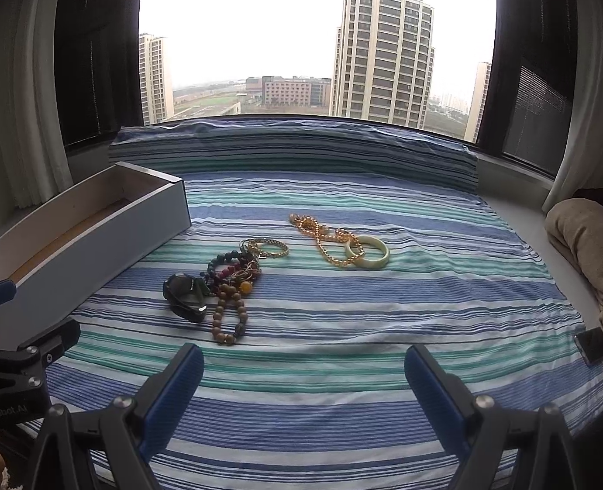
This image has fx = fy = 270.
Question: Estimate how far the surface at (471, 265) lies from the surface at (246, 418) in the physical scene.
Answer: I get 46.2 cm.

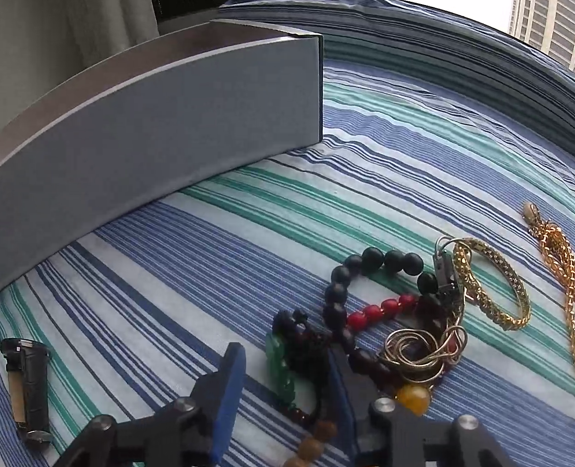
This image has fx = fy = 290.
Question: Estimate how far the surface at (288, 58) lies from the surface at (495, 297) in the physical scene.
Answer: I get 21.4 cm.

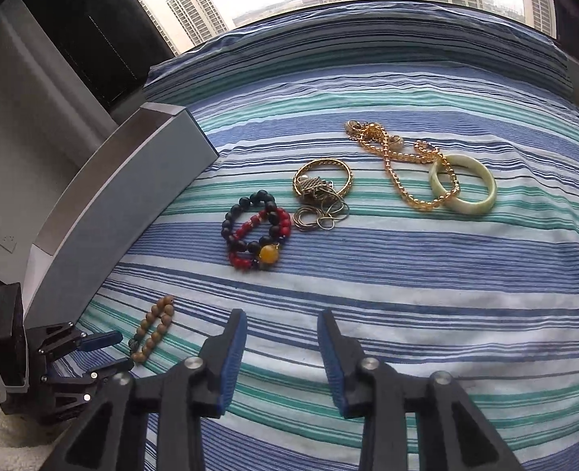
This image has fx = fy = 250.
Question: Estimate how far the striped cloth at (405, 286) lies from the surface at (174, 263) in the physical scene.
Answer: I get 25.5 cm.

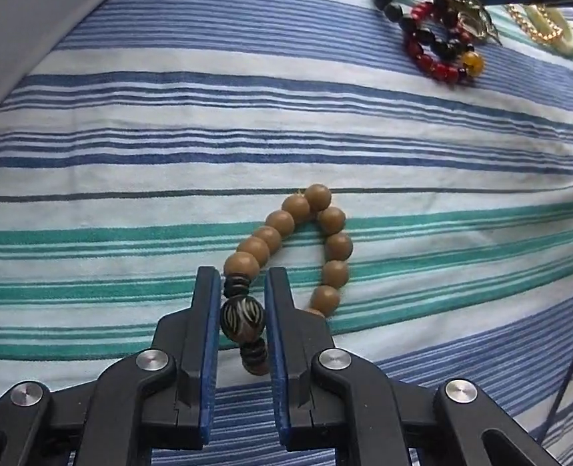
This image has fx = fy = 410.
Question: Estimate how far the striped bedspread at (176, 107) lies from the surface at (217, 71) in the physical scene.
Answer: I get 3.0 cm.

